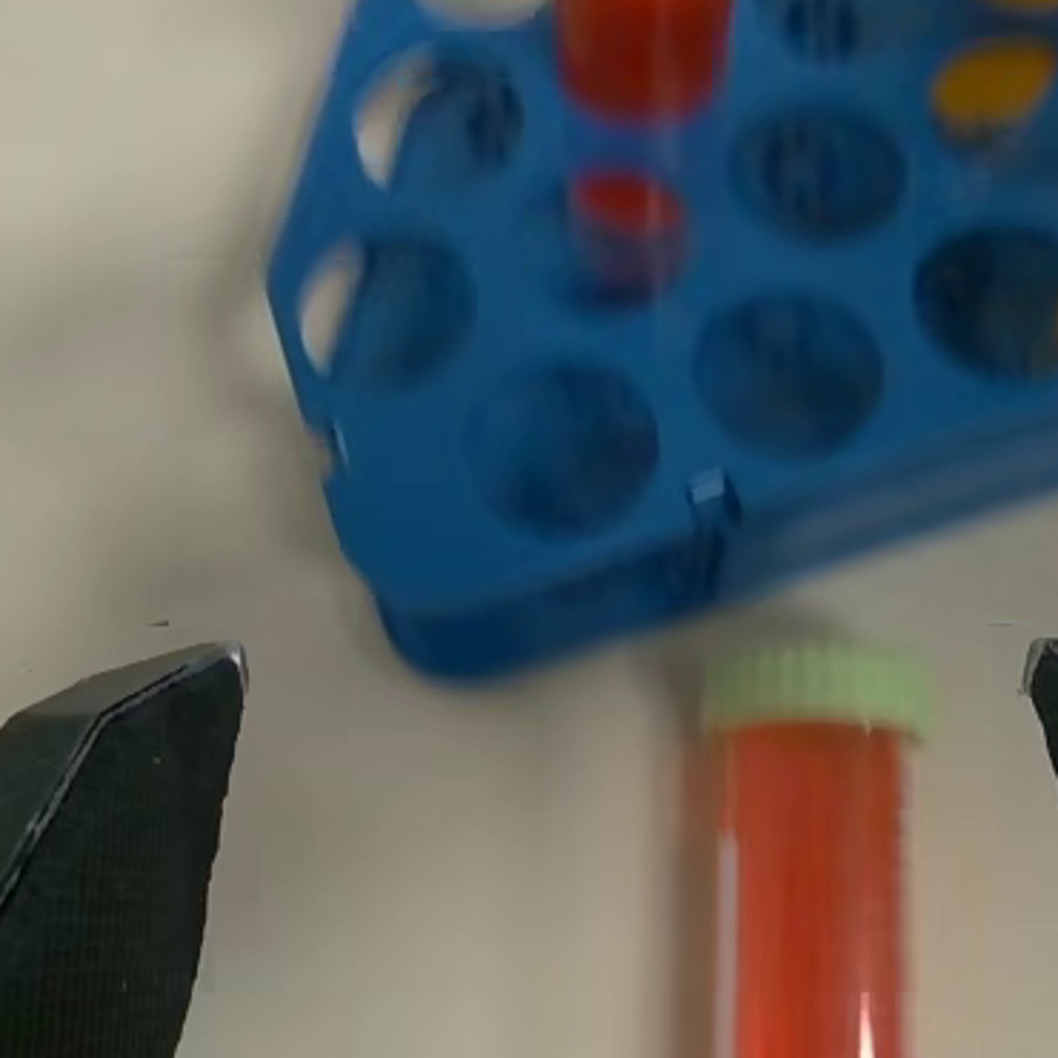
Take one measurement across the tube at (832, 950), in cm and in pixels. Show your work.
True span ≈ 2.6 cm
Edge pixels: (719, 950), (905, 950)
Span in pixels = 905 − 719 = 186 px
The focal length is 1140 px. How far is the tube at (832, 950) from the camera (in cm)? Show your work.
Depth = focal length × true span / span in pixels = 1140 × 2.6 / 186 = 15.9 cm
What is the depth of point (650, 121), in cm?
18.3
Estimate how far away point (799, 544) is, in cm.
18.9
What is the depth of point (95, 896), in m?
0.070
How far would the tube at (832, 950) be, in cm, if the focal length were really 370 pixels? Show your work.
Depth = focal length × true span / span in pixels = 370 × 2.6 / 186 = 5.2 cm
